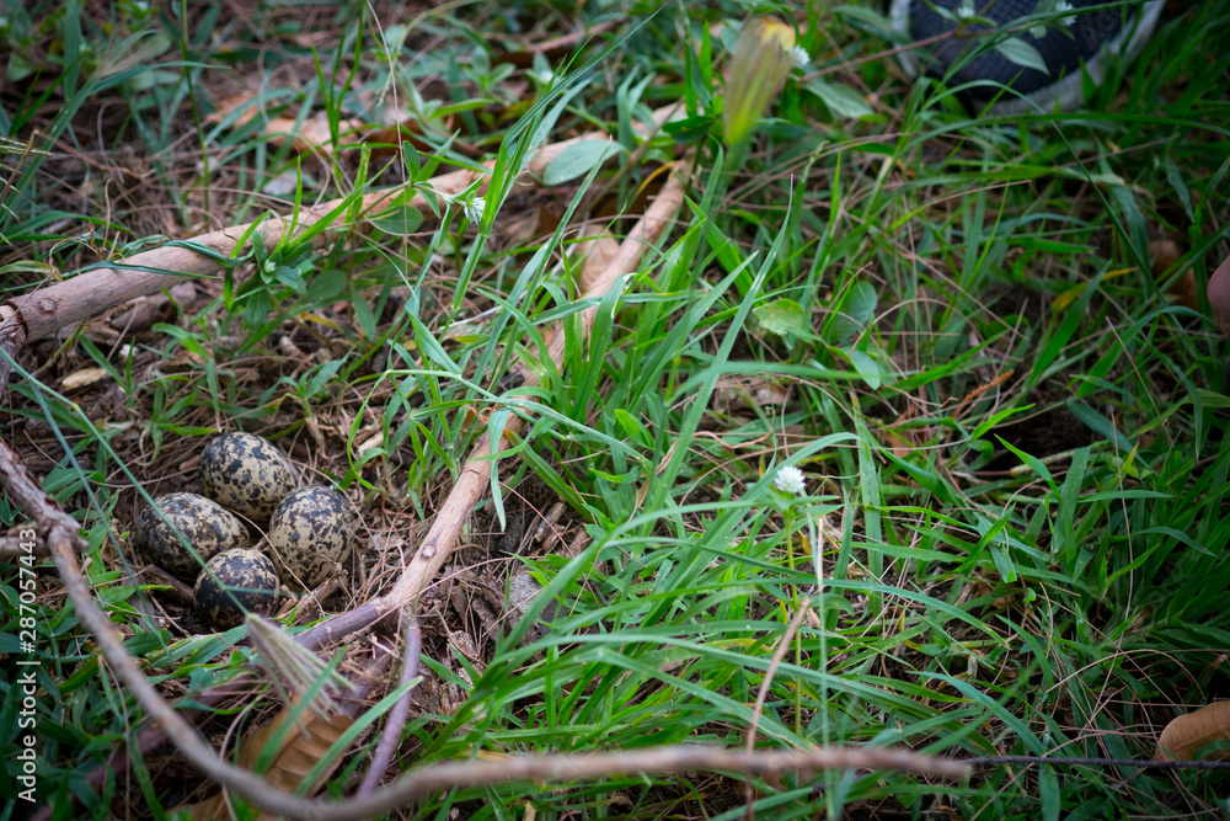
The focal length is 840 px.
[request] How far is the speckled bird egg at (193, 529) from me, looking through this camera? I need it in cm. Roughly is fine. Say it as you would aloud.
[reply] thirty-one centimetres
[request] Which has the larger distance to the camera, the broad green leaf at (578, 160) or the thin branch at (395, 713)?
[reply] the broad green leaf
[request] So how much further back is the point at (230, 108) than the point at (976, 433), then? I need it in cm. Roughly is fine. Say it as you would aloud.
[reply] ten centimetres
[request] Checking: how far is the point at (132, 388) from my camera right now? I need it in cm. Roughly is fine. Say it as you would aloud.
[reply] thirty-six centimetres
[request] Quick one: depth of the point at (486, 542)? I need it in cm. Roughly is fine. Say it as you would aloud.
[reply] thirty-four centimetres
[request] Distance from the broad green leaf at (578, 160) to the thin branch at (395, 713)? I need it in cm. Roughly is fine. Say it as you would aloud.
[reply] twenty-six centimetres
